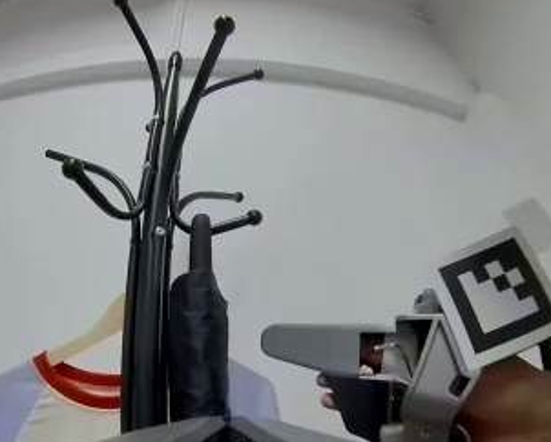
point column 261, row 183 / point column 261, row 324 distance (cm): 40.1
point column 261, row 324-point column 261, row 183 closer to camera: point column 261, row 324
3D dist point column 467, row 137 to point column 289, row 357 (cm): 142.1
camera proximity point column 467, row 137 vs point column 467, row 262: point column 467, row 262
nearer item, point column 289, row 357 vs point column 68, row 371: point column 289, row 357
